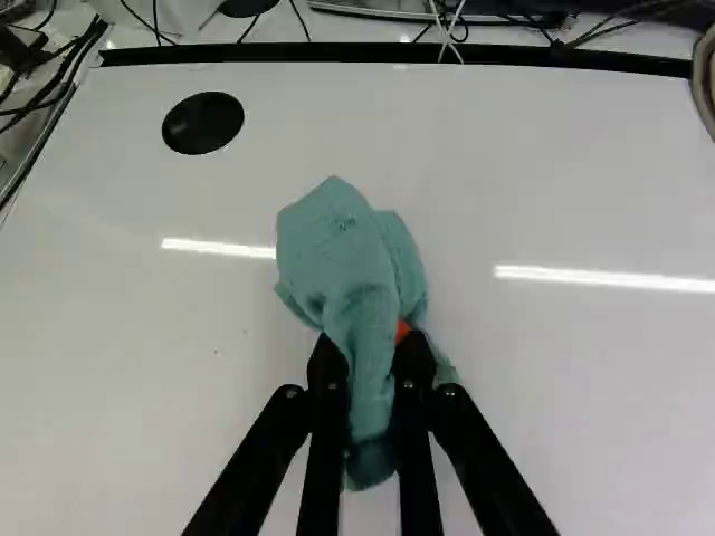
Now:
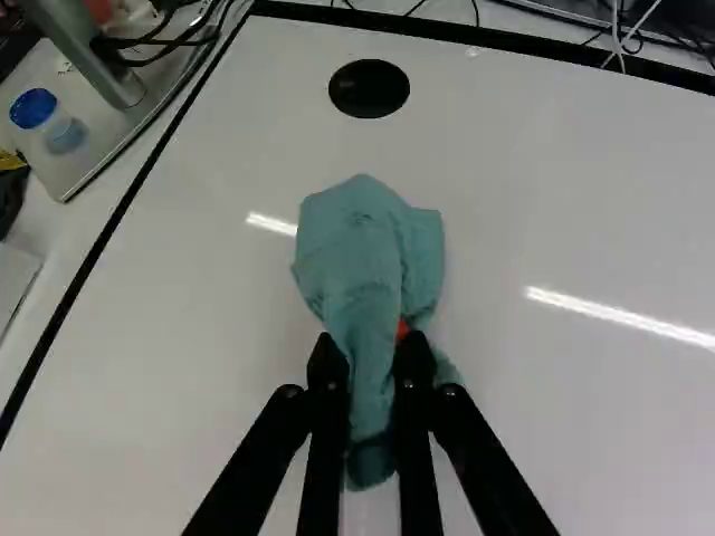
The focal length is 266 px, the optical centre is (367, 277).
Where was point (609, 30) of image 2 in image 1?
[435, 22]
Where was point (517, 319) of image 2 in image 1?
hidden
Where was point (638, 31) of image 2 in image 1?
[461, 17]
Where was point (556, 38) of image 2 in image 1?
[387, 40]
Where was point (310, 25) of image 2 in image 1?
[146, 67]
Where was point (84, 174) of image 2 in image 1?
out of view
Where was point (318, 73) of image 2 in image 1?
[153, 115]
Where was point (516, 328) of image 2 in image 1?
hidden
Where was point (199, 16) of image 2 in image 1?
[53, 74]
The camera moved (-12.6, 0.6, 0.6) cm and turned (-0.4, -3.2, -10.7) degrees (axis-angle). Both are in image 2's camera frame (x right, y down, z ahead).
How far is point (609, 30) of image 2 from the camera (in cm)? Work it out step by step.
In image 1: (435, 22)
Lens distortion: too large to triangulate
Depth by eye ≈ 28.9 cm
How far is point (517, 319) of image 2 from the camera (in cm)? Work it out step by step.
In image 1: hidden, so can't triangulate
Depth by eye ≈ 20.1 cm
